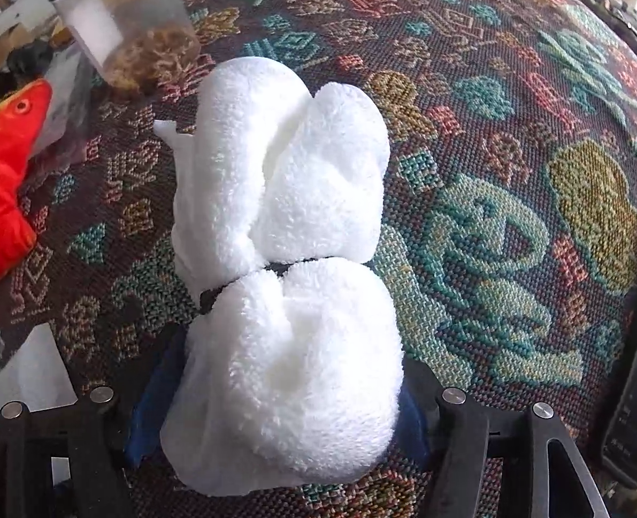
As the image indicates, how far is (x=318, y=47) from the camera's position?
0.198 m

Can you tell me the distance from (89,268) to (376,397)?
162mm

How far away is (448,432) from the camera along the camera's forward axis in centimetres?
7.0

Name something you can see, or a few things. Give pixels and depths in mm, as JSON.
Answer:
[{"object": "white rolled towel", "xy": [284, 221], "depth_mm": 92}]

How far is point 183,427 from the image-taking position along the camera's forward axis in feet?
0.281

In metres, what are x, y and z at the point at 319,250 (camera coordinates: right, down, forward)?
(0.000, -0.003, 0.096)

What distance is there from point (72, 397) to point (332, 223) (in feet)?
0.515

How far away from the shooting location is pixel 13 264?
5.95 inches

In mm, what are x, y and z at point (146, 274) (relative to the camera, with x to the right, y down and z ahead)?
(-85, 8, 149)

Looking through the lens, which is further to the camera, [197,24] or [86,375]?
[197,24]

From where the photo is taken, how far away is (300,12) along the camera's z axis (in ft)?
0.724

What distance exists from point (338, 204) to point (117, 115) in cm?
20.2

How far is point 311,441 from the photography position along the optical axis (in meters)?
0.070

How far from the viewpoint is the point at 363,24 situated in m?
0.208

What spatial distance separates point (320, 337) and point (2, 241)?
0.705 feet

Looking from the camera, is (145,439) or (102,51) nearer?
(145,439)

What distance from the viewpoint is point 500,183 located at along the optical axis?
156 millimetres

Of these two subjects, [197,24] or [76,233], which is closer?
[76,233]
